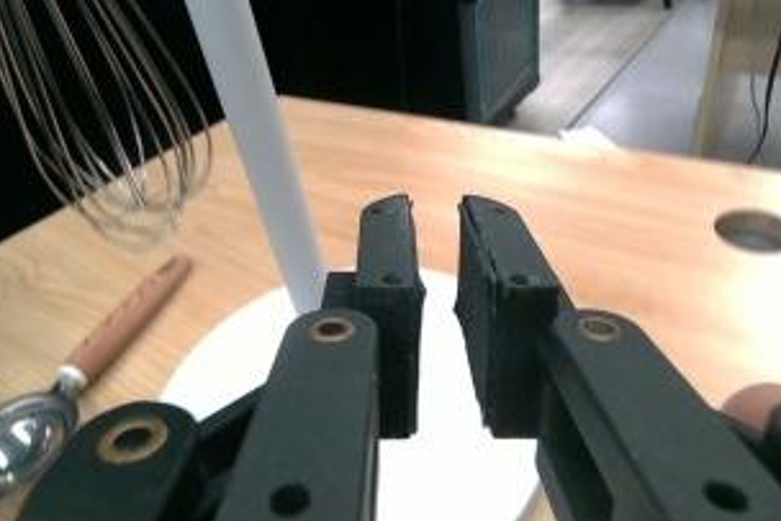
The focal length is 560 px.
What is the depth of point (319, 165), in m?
0.532
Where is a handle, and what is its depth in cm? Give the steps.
Location: (116, 329)
Edges: (62, 388), (185, 257)
Span in pixels = √((185 - 62)² + (388 - 257)²) = 180 px
True span ≈ 11.9 cm
Distance from the camera = focal length · true span / span in pixels = 560 · 11.9 / 180 = 37.0 cm
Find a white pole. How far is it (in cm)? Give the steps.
Location: (224, 39)
Edges: (228, 116), (277, 100)
Span in pixels = √((277 - 228)² + (116 - 100)²) = 52 px
True span ≈ 1.7 cm
Distance from the camera = focal length · true span / span in pixels = 560 · 1.7 / 52 = 18.3 cm
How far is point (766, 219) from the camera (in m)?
0.376
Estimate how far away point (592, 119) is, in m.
1.980
